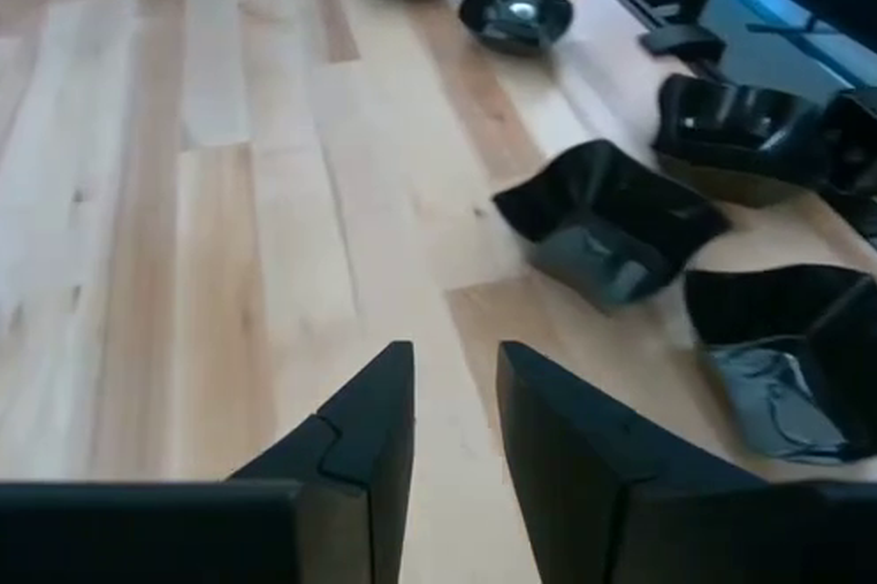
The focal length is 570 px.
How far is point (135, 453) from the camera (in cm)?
23.3
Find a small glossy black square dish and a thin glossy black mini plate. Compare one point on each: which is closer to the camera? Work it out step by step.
Small glossy black square dish: pixel (840, 391), depth ≈ 24.5 cm
Thin glossy black mini plate: pixel (739, 142), depth ≈ 35.4 cm
Compare the depths: 24.5 < 35.4
Closer to the camera: small glossy black square dish
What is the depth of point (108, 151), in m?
0.36
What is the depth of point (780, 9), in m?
2.27
